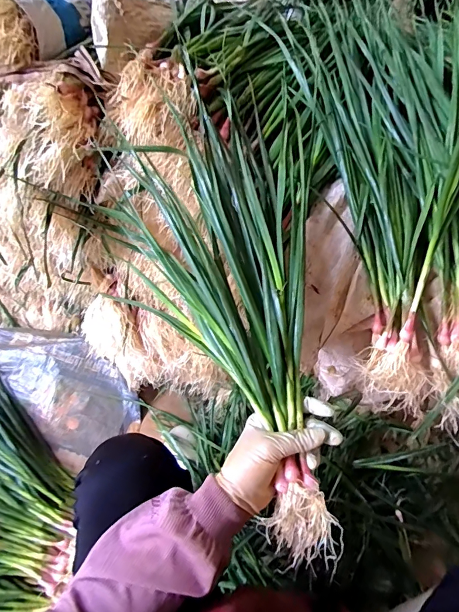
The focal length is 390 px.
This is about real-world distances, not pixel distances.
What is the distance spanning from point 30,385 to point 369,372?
76.1 centimetres

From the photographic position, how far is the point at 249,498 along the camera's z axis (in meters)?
0.38

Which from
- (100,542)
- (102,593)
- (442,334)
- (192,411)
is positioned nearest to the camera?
(102,593)

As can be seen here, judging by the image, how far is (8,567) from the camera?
0.65 m

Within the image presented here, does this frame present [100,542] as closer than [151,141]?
Yes

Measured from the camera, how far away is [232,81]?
1.858ft

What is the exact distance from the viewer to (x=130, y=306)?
68.4 centimetres

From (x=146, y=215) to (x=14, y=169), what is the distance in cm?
17.8

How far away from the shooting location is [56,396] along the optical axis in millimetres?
872

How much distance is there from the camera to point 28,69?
523 mm

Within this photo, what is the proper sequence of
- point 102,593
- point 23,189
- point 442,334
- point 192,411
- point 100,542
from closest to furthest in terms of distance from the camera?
point 102,593 < point 100,542 < point 442,334 < point 23,189 < point 192,411

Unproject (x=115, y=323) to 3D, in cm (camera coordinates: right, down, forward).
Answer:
(-19.9, 3.0, 68.4)

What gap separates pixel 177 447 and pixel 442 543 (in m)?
0.54

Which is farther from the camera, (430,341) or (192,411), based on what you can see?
(192,411)

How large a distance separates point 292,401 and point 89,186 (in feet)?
1.34

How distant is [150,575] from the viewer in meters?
0.36

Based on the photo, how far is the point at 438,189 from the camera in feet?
1.59

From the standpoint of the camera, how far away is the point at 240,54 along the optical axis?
580 millimetres

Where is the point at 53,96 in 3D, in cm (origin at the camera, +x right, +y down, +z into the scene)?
(-21.8, -25.9, 48.7)

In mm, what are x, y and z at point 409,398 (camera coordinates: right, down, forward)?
(211, 108, 461)

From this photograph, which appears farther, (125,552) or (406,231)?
(406,231)

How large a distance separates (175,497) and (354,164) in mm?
457

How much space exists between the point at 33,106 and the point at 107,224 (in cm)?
18.8
